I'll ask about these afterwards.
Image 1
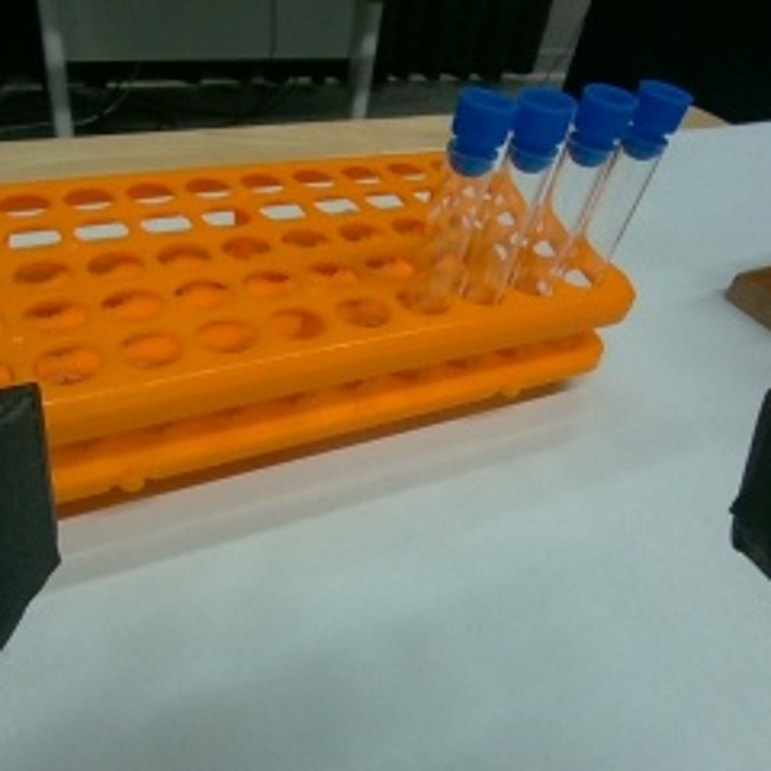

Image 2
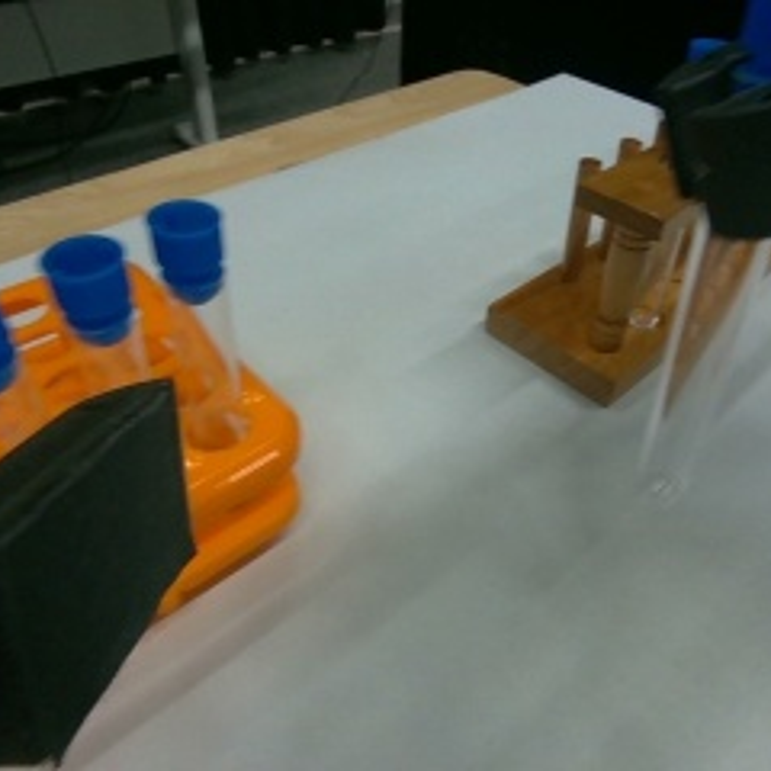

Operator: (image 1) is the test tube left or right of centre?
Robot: Right.
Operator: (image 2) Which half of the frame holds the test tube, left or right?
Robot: Left.
